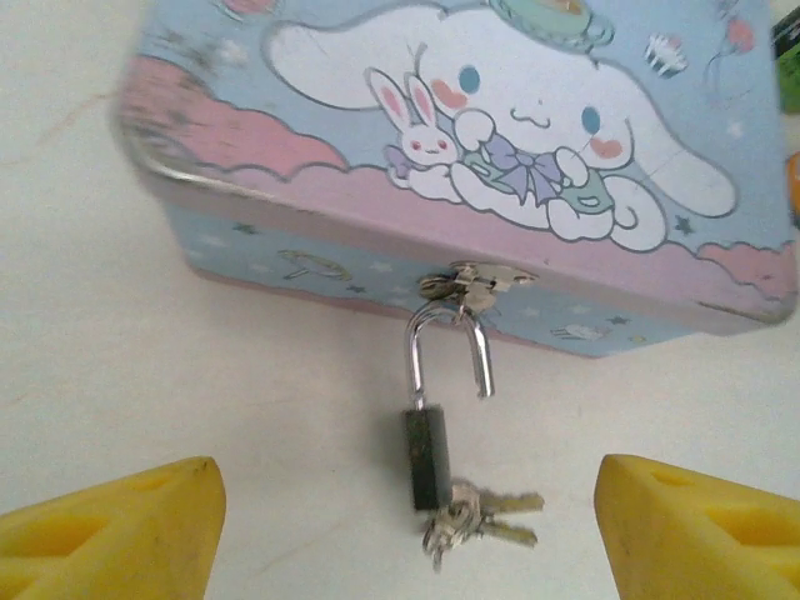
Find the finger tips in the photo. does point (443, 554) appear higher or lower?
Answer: lower
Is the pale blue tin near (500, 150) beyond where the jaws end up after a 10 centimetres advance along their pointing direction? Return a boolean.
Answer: false
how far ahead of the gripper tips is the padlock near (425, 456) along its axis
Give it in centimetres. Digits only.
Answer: 3.5
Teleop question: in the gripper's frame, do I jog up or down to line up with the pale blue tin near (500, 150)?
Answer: up
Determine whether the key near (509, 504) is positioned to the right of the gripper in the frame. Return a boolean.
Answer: true
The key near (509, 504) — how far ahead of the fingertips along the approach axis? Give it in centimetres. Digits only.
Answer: 5.3
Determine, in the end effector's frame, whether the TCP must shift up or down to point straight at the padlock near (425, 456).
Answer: down
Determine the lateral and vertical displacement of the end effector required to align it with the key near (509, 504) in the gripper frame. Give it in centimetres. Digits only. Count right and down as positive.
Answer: 3.6, 6.9
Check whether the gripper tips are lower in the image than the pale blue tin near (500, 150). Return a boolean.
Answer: true
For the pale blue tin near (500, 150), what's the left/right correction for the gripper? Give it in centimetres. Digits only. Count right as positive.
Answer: 2.2
